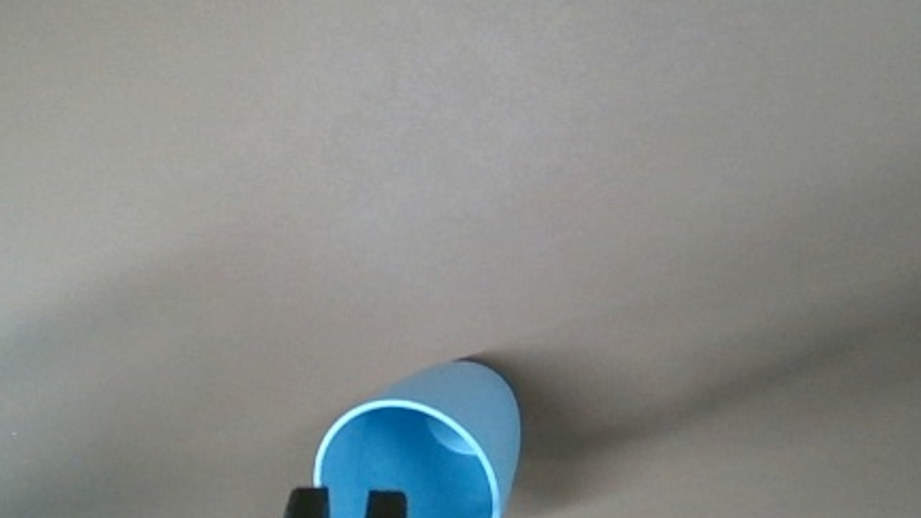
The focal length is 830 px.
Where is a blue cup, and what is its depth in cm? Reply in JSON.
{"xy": [435, 440], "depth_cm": 41.9}
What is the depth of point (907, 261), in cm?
36.4
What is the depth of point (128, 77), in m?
0.476
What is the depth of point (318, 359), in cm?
46.6
